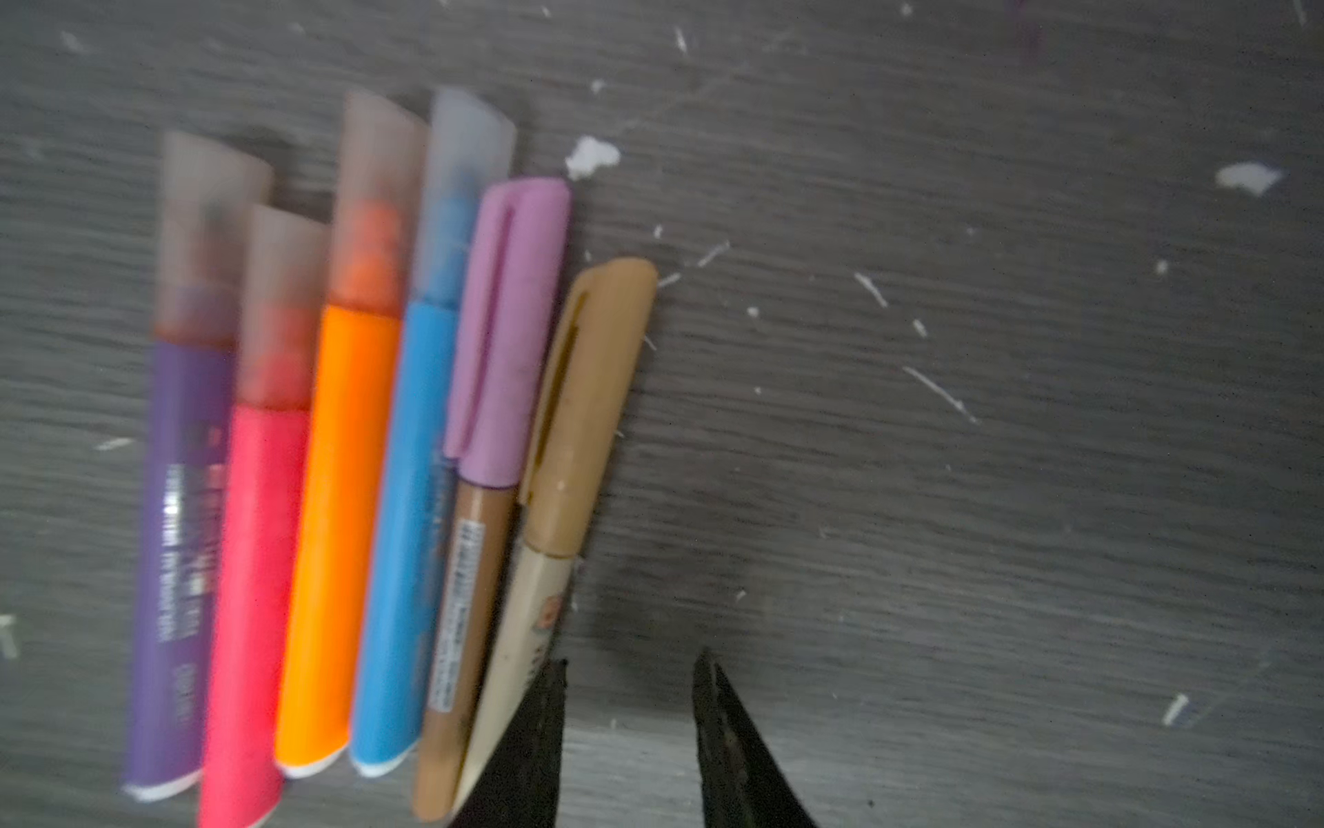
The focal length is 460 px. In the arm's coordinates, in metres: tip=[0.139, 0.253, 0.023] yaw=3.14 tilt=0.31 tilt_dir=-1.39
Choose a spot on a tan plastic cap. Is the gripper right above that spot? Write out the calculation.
Tan plastic cap: pixel (609, 303)
Going straight down, the gripper lands at: (634, 632)
Error right in the picture ≈ -0.004 m
Error up in the picture ≈ 0.071 m
Picture right, in the arm's axes = (cos(yaw), sin(yaw)) = (cos(3.14), sin(3.14)) = (-1.000, 0.002)
Picture up, in the arm's axes = (-sin(yaw), cos(yaw)) = (-0.002, -1.000)
Move = error right * picture right + error up * picture up = -0.004 * (-1.000, 0.002) + 0.071 * (-0.002, -1.000) = (0.004, -0.071) m
New position = tip + move = (0.139, 0.253) + (0.004, -0.071) = (0.143, 0.182) m
Distance to move = sqrt(0.004^2 + (-0.071)^2) = 0.071 m
Lined up (within 0.02 m)? 0.071 >= 0.02, so no
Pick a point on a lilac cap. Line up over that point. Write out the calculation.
Lilac cap: pixel (517, 251)
Going straight down, the gripper lands at: (634, 632)
Error right in the picture ≈ -0.020 m
Error up in the picture ≈ 0.080 m
Picture right, in the arm's axes = (cos(yaw), sin(yaw)) = (cos(3.14), sin(3.14)) = (-1.000, 0.002)
Picture up, in the arm's axes = (-sin(yaw), cos(yaw)) = (-0.002, -1.000)
Move = error right * picture right + error up * picture up = -0.020 * (-1.000, 0.002) + 0.080 * (-0.002, -1.000) = (0.020, -0.080) m
New position = tip + move = (0.139, 0.253) + (0.020, -0.080) = (0.159, 0.173) m
Distance to move = sqrt(0.020^2 + (-0.080)^2) = 0.082 m
Lined up already (within 0.02 m)? 0.082 >= 0.02, so no
